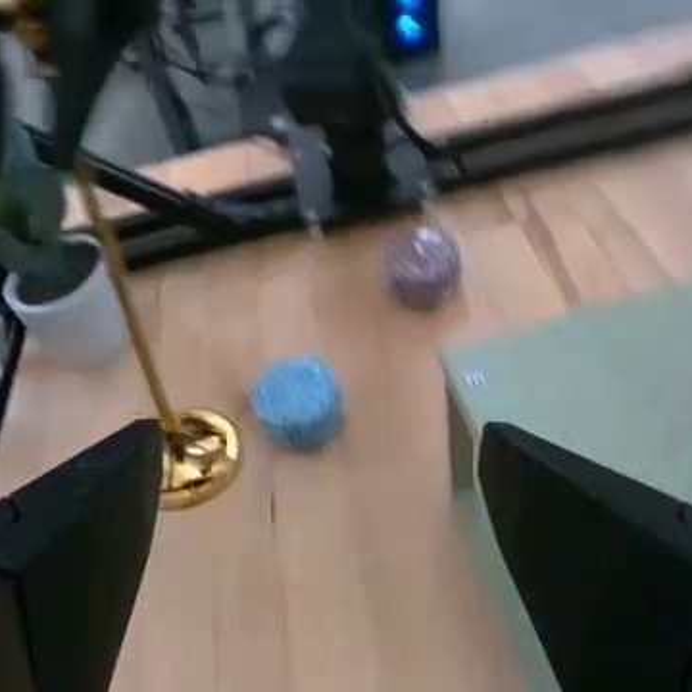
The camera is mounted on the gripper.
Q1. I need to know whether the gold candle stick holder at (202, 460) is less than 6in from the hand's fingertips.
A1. No.

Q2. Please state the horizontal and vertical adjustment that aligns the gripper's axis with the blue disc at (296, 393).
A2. To center the blue disc at (296, 393) on the tool axis, the gripper moves 0.7cm right and 12.6cm down.

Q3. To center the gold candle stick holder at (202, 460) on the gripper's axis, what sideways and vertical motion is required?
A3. It's 6.1cm left and 18.5cm down in the gripper's frame.

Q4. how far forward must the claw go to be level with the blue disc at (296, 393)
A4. Roughly 29.3cm ahead of the tips.

